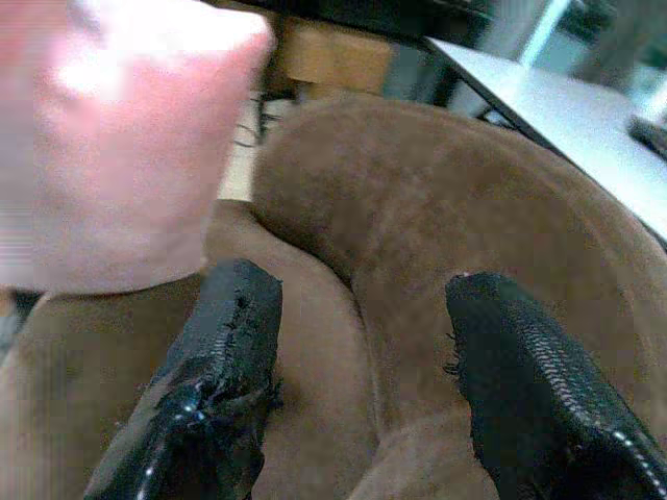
Query: Where along the depth axis is point (466, 384), counting from the camera? Use a full sentence.
Result: The range from the camera to point (466, 384) is 8.7 cm.
Query: Locate a pillow and estimate the distance from the camera (cm).
Result: (114, 135), 34.4 cm
Query: How far does the camera sit from point (552, 301)? Use a full sentence.
Result: Along the camera's viewing axis, point (552, 301) is 44.7 cm out.
